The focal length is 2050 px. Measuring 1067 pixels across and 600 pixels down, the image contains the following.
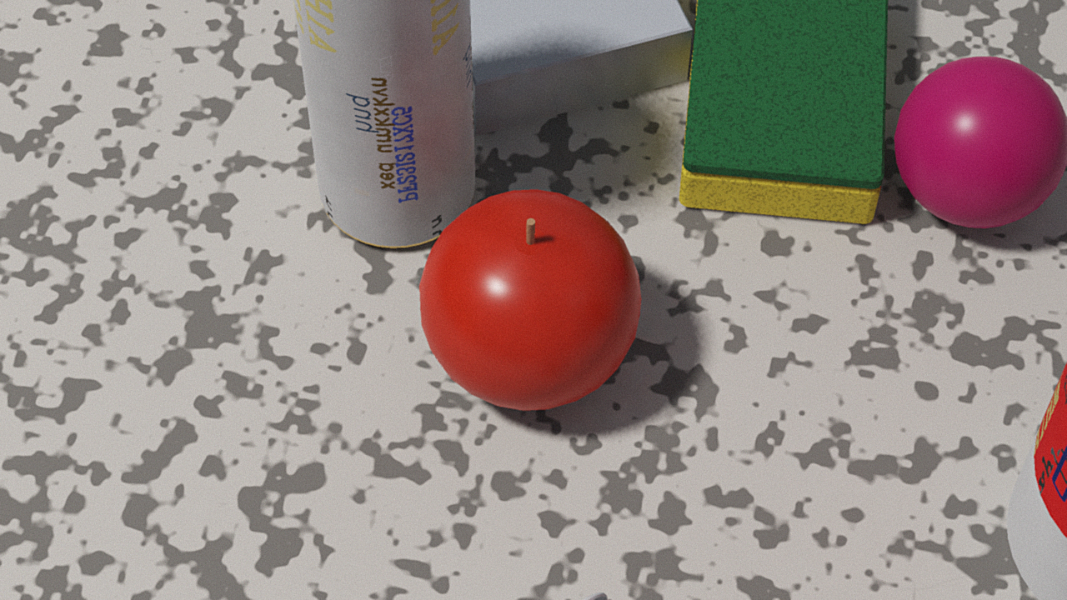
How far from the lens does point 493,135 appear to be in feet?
2.345

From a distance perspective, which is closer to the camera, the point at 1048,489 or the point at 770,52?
the point at 1048,489

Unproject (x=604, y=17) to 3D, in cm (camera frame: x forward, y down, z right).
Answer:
(70.7, -9.7, 2.5)

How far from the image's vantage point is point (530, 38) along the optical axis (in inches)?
27.61

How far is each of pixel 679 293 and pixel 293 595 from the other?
0.163 meters

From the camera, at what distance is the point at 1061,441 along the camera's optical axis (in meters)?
0.570

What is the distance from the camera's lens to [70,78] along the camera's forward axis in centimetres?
72.7

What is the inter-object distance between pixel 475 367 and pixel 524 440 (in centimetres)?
4.2

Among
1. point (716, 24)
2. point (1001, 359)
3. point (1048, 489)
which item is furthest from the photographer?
point (716, 24)

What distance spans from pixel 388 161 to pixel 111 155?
12.0cm

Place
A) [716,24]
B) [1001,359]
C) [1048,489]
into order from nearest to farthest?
[1048,489] < [1001,359] < [716,24]

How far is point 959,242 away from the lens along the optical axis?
691 mm

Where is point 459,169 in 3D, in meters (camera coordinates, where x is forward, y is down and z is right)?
(0.667, -0.042, -0.024)

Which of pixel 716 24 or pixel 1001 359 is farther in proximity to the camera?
pixel 716 24

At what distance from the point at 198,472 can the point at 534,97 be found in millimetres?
175

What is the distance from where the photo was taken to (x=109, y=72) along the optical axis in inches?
28.71

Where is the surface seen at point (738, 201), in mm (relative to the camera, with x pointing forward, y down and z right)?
(690, -33, 69)

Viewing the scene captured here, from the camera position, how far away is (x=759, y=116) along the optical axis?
686 mm

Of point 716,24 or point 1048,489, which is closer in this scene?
point 1048,489

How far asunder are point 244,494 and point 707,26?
0.227 meters

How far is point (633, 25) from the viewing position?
705mm

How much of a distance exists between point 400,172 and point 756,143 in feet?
0.396

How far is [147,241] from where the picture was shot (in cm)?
68.9
